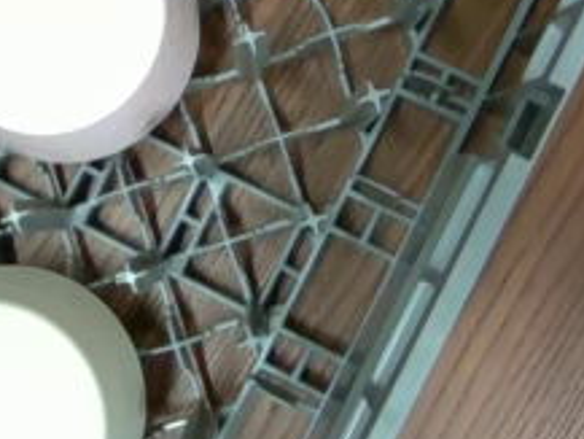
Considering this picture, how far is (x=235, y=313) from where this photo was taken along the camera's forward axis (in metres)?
0.421

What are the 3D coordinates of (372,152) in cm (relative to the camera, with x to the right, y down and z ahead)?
(3.6, -3.2, 42.2)

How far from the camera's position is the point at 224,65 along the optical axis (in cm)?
42.0

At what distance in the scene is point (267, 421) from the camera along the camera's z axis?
0.424m

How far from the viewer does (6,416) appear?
0.334 metres

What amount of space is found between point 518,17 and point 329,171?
0.112 m

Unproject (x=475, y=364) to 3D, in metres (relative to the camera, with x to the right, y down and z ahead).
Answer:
(0.084, 0.068, 0.440)

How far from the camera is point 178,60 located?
0.358 m

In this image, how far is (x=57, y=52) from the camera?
333mm

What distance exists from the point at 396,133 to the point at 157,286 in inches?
5.32

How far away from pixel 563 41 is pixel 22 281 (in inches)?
9.25

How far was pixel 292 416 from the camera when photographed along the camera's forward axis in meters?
0.424

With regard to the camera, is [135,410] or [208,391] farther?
[208,391]

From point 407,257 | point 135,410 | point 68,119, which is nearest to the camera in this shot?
point 68,119

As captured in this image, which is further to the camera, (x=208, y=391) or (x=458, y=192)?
(x=208, y=391)

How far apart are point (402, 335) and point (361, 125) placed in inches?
4.22

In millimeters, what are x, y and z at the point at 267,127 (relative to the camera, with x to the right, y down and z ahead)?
(-13, -44, 421)

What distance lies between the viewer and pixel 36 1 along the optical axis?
0.331 m

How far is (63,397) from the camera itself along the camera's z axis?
33.6 cm

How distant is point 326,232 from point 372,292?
0.036m

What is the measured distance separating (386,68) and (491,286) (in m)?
0.115

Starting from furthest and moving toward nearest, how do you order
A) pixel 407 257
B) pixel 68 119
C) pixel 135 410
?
1. pixel 407 257
2. pixel 135 410
3. pixel 68 119

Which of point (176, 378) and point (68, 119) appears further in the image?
point (176, 378)
